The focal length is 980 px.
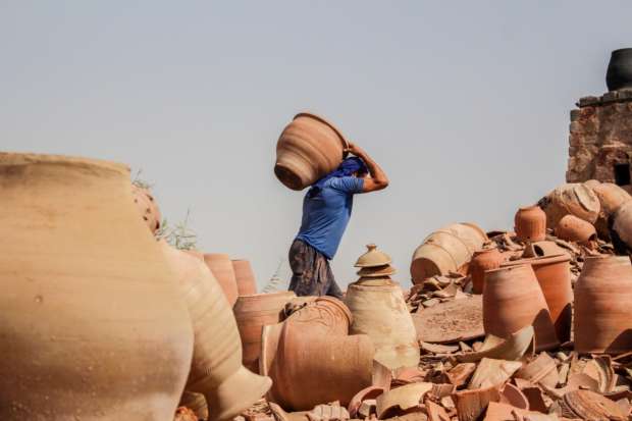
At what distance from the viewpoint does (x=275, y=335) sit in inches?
219

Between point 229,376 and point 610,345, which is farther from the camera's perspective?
point 610,345

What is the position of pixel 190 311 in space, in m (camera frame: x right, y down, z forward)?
(-0.41, 0.33, 3.23)

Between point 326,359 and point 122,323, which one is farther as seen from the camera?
point 326,359

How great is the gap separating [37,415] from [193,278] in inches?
28.5

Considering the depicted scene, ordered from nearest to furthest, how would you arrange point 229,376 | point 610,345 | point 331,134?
point 229,376, point 610,345, point 331,134

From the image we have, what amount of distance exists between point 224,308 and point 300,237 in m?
4.54

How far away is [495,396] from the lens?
16.6 feet

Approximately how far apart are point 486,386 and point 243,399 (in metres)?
2.27

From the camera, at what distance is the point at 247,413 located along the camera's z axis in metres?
5.66

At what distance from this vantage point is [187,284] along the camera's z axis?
128 inches

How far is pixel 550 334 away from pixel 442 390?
6.49 ft

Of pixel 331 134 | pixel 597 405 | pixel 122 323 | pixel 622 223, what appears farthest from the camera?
pixel 622 223

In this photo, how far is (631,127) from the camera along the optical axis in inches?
637

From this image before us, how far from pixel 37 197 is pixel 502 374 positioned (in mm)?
3397

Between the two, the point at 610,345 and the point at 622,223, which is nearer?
the point at 610,345

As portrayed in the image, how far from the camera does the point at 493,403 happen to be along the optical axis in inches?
196

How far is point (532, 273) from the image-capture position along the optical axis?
23.2 feet

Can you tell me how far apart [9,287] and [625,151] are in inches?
579

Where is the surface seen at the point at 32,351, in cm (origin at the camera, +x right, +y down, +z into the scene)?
(-79, 39, 275)

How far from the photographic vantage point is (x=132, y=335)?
2.87 metres

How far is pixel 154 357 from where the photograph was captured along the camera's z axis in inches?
115

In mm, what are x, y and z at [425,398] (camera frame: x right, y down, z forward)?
(586, 1003, 5254)
